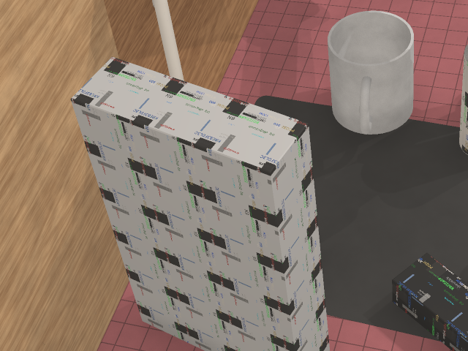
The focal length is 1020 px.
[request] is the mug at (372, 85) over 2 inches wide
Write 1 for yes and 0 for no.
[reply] 1
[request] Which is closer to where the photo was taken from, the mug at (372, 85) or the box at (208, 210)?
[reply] the box
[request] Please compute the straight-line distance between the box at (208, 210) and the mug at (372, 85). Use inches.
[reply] around 14.2 inches
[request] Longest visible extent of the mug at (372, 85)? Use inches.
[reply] around 5.3 inches
